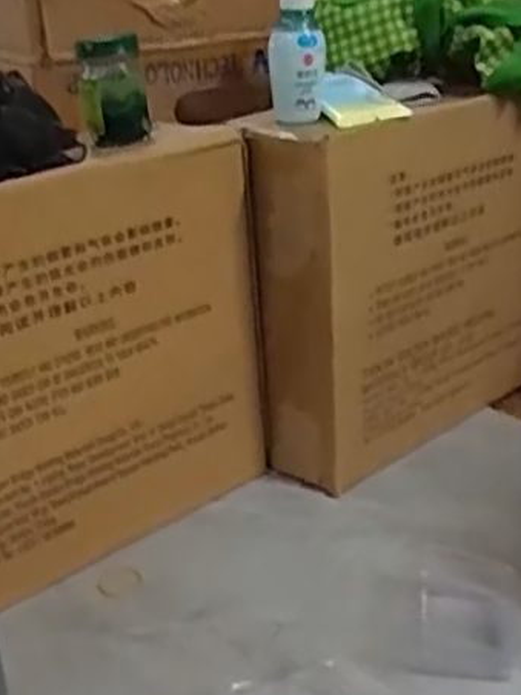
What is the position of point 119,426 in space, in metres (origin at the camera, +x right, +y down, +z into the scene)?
(-0.098, 0.055, 0.619)

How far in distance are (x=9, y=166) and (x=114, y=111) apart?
0.349ft

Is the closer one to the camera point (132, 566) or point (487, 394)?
point (132, 566)

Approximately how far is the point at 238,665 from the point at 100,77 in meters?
0.385

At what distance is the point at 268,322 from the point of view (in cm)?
67.3

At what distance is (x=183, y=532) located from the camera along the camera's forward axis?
0.655m

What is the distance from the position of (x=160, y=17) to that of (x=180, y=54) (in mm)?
39

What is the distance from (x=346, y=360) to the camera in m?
0.661

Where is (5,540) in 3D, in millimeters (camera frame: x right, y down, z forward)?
(-164, 124, 573)

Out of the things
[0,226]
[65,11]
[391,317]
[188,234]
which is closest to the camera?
[0,226]

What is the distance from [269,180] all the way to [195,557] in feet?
0.875

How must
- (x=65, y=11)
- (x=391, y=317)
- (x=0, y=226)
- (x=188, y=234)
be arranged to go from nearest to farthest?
(x=0, y=226)
(x=188, y=234)
(x=391, y=317)
(x=65, y=11)

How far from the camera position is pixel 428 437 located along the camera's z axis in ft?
2.492

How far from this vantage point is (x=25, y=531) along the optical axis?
0.582 meters

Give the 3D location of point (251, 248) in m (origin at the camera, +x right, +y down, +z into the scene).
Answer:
(-0.007, -0.072, 0.658)

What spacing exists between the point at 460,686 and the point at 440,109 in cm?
40.3

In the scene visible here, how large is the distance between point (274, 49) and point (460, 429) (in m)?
0.352

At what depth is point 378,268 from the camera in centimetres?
66.2

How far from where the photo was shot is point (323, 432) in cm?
68.1

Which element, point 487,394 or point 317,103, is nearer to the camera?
point 317,103

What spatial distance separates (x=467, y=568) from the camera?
0.578 meters

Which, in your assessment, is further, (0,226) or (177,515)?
(177,515)

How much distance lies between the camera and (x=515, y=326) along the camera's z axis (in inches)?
32.00
